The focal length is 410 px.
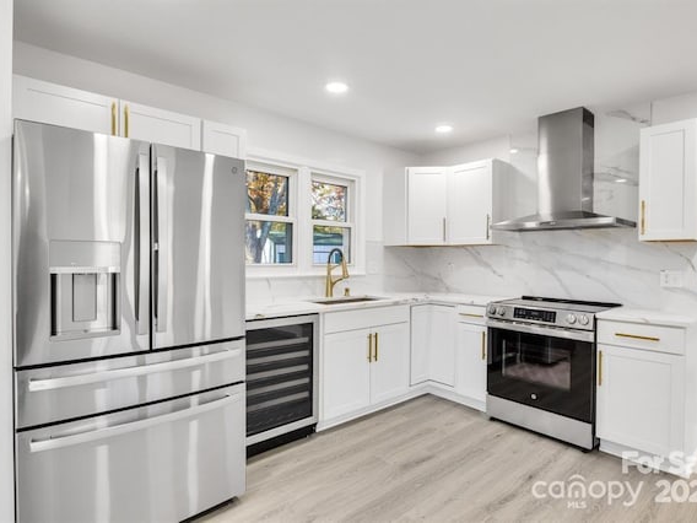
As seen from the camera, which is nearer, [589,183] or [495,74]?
[495,74]

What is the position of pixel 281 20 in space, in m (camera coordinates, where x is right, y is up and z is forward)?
(-0.34, 1.22, 2.07)

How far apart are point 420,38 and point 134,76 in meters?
1.88

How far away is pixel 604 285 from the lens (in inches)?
129

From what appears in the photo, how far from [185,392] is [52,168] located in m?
1.13

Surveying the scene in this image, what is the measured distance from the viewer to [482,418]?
3335 mm

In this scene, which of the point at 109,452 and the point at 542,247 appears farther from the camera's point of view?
the point at 542,247

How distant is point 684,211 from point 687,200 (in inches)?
2.9

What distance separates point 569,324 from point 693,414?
0.83 metres

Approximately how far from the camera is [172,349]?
1.95 metres

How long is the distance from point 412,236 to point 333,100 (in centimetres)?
162

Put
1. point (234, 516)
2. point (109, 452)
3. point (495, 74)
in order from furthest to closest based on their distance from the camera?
point (495, 74) > point (234, 516) > point (109, 452)

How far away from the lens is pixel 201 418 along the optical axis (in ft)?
6.67

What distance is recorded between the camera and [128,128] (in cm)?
230

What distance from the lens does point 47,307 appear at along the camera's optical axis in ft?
5.40

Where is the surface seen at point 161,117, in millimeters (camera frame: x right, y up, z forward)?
(-1106, 853, 2421)

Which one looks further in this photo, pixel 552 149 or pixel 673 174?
pixel 552 149

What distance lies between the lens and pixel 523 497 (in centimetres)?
223

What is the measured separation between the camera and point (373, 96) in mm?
3024

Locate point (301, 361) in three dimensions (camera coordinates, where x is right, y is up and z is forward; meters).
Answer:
(-0.34, -0.72, 2.91)

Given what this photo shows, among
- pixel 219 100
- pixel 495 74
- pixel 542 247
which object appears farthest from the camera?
pixel 542 247

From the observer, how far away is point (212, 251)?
6.79ft

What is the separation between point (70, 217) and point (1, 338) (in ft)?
1.75
